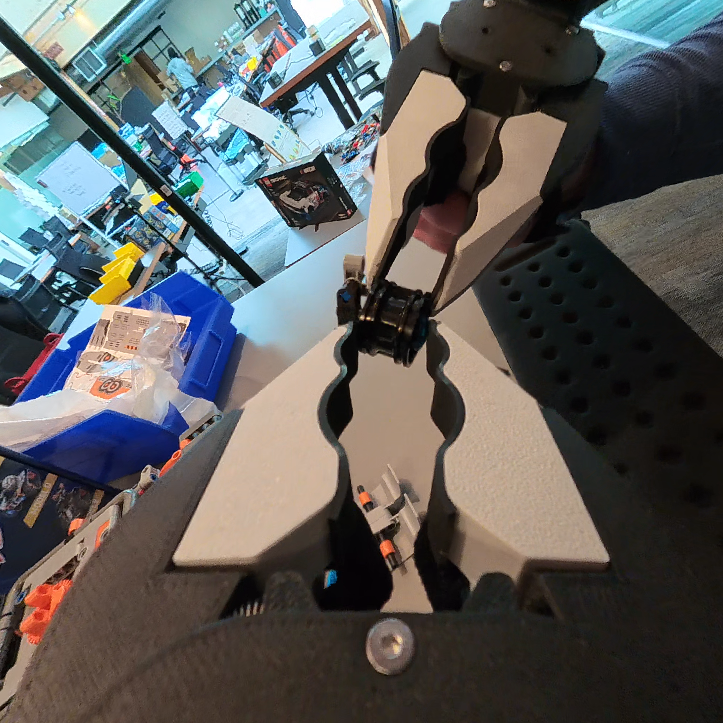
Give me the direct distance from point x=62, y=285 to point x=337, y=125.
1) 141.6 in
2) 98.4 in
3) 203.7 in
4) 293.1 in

1) 141.6 in

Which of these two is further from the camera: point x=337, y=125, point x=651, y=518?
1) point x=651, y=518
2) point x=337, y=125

2) point x=337, y=125

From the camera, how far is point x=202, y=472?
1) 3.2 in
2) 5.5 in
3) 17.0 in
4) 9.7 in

1) 3.2 in

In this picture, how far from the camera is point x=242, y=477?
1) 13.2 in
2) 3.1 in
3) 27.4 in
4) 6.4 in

2) 3.1 in

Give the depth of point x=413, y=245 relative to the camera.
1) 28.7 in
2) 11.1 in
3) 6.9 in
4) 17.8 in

4) 17.8 in

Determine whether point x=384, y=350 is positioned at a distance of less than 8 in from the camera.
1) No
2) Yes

2) Yes

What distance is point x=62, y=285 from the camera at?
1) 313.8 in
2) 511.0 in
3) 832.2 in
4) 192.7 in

4) 192.7 in

